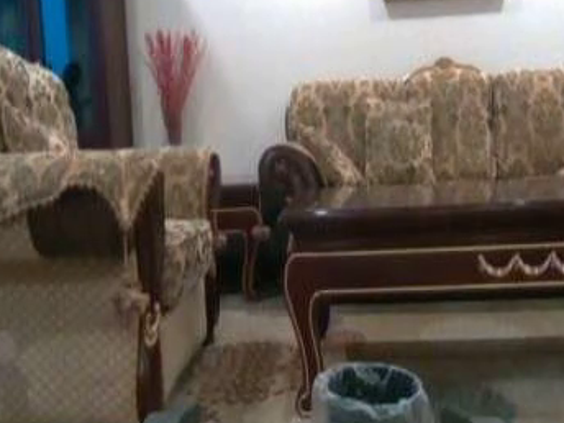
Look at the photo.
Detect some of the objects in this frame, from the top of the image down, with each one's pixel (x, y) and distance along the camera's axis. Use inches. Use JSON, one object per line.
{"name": "red dried plant", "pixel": [174, 58], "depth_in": 138.9}
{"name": "beige throw pillow", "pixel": [399, 141], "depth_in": 122.1}
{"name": "beige throw pillow", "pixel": [336, 169], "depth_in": 111.5}
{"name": "dark wooden side table", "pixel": [238, 212], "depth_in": 112.3}

